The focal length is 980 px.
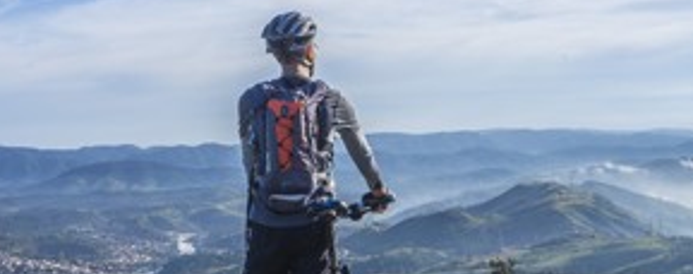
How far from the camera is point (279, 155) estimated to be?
7.09 metres

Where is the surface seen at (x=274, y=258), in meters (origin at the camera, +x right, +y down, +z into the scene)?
(-0.53, 0.88, 7.14)

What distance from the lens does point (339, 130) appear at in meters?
7.31

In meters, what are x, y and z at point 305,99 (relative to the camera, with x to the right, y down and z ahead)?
(-0.30, -0.27, 7.18)

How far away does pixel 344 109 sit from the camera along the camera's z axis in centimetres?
739

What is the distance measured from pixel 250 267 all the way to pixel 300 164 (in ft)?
2.86

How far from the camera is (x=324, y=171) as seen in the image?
737 centimetres

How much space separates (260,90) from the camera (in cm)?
726

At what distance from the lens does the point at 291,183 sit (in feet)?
23.2

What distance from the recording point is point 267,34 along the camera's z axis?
7.27 metres

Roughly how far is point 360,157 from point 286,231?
0.84 m

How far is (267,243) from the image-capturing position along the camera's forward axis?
23.4ft

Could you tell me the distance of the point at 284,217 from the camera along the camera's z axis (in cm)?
712

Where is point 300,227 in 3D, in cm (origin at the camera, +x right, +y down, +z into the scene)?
(-33, 65, 713)
